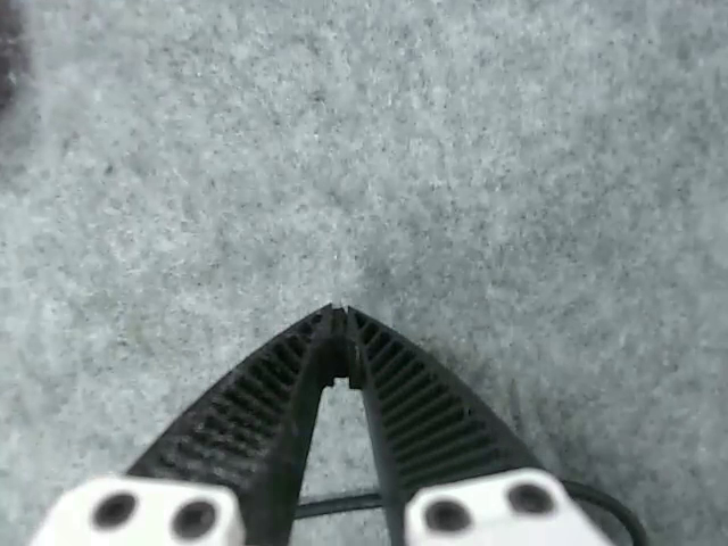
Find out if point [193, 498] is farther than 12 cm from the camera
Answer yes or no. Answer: No.
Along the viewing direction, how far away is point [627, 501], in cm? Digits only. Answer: 13.3
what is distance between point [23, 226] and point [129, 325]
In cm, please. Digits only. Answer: 4.3
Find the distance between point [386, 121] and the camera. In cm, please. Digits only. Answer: 14.2
